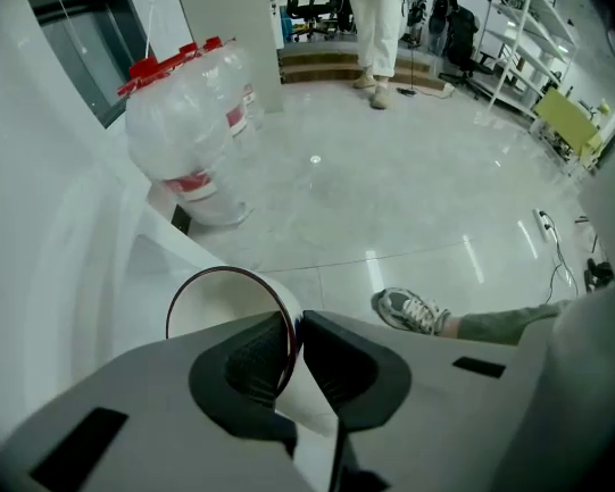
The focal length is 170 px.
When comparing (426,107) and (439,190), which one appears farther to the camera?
(426,107)

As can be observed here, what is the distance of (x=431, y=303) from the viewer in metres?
0.401

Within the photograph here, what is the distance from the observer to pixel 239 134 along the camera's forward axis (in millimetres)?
607

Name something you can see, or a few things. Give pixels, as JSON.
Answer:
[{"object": "cup", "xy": [215, 309]}]

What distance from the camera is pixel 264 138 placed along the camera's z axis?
83.3 centimetres

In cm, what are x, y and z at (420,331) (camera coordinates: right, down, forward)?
(29.7, 22.9, 39.4)

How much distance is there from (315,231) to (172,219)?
519mm

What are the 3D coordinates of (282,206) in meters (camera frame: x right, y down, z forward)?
(-0.094, -0.150, 0.626)

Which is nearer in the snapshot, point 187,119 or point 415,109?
point 187,119

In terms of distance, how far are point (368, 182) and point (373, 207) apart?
13.0 centimetres

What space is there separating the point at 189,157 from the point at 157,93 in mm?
168

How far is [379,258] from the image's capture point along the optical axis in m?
0.534

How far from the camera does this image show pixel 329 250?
21.68 inches

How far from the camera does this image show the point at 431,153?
74.4 cm

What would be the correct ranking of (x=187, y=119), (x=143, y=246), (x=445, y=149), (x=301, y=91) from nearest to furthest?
(x=143, y=246)
(x=187, y=119)
(x=445, y=149)
(x=301, y=91)

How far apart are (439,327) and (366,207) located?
17.59 inches

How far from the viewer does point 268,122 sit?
0.916 m

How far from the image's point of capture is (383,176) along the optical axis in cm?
67.7
